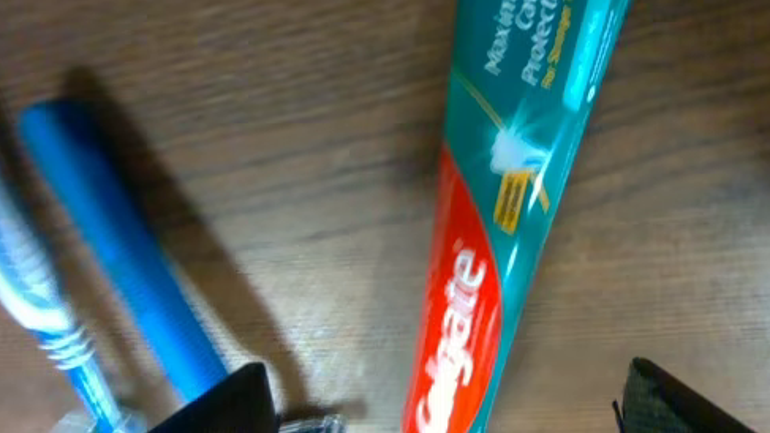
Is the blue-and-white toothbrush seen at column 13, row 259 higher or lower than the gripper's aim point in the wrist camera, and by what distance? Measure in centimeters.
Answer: Up 0.4 centimeters
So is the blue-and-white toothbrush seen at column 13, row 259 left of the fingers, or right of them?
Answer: Left
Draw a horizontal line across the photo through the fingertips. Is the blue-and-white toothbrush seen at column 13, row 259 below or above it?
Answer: Above
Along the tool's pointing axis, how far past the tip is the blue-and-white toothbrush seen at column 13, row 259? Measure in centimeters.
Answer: About 3.8 centimeters
